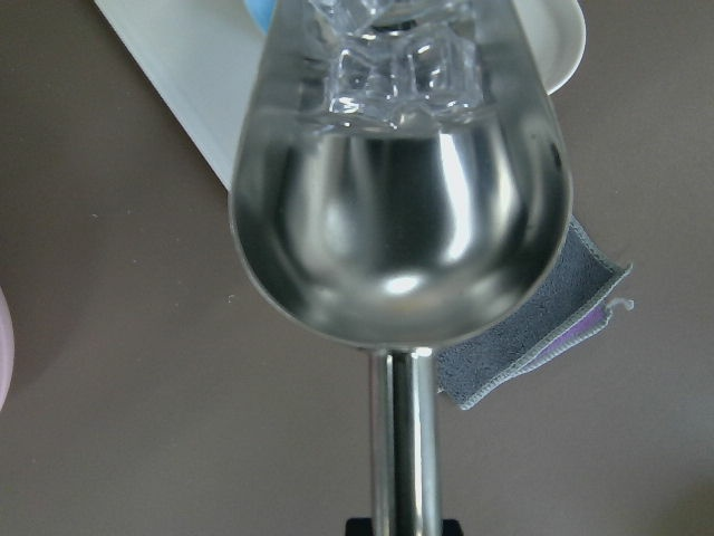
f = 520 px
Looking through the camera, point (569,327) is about 0.31 meters away.
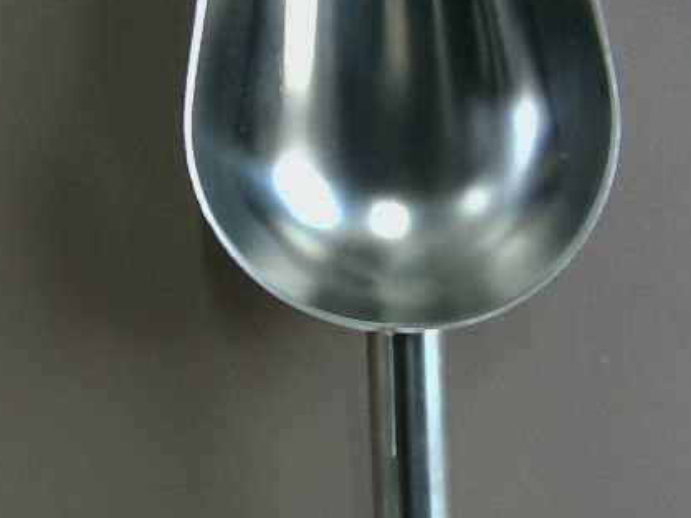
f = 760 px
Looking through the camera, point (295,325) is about 0.22 meters away.
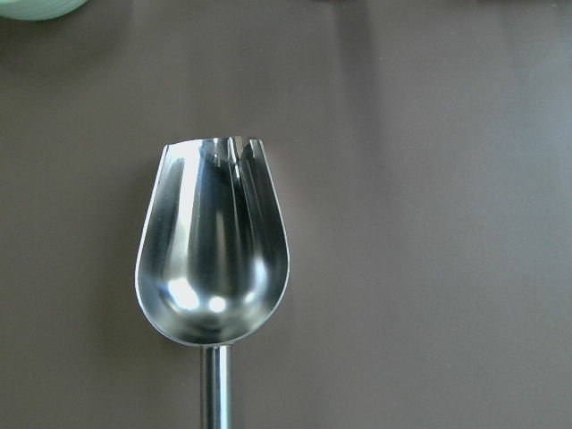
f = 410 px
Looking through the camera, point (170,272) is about 0.27 meters away.
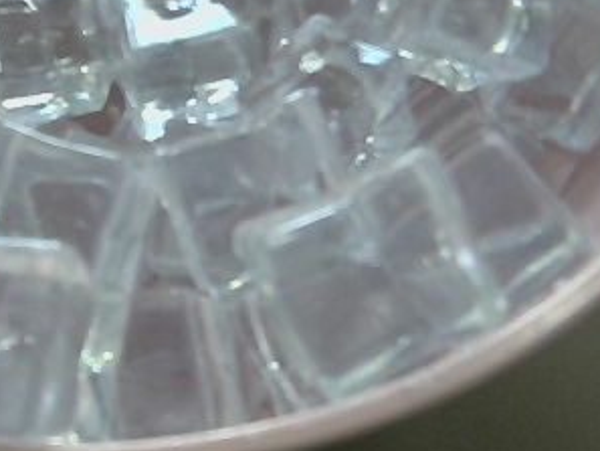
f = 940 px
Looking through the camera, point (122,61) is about 0.18 meters away.
